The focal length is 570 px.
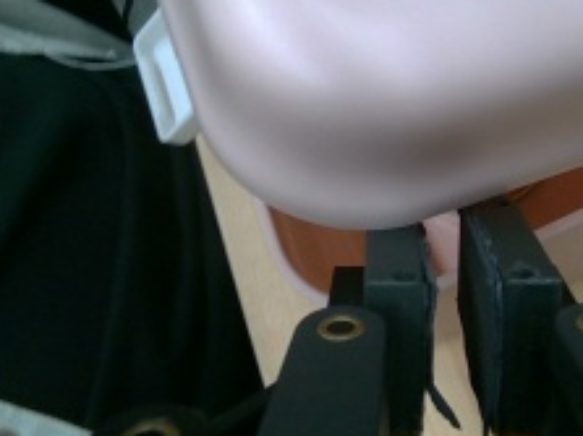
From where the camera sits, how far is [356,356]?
0.216 ft

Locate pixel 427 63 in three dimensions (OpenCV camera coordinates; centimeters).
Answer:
(1.7, -1.9, 6.8)

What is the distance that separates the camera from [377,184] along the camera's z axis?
0.257 feet

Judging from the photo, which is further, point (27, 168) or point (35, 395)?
point (27, 168)

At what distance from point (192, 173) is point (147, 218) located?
0.04 m

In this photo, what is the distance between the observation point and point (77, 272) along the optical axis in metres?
0.27

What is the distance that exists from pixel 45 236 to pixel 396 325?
226mm

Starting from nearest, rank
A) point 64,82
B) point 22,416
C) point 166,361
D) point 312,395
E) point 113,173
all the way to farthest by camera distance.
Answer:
point 312,395, point 22,416, point 166,361, point 113,173, point 64,82

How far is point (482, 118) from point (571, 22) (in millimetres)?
17

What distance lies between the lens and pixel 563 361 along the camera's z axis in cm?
6.4

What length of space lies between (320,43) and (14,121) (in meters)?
0.26

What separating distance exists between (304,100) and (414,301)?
1.19 inches

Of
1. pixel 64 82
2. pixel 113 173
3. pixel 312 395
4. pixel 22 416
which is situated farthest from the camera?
pixel 64 82

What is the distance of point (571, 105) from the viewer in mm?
73

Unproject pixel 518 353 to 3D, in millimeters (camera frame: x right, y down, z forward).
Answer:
(30, 18, 73)

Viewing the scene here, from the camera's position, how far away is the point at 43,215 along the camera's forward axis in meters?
0.27

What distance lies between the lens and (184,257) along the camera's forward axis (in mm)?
290

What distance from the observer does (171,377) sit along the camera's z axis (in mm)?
266

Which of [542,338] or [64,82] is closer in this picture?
[542,338]

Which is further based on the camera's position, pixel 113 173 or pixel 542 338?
pixel 113 173

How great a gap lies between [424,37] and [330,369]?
41mm

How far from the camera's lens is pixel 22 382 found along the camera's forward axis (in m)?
0.24

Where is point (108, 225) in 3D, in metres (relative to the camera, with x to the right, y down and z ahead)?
(-0.083, 0.003, 0.283)
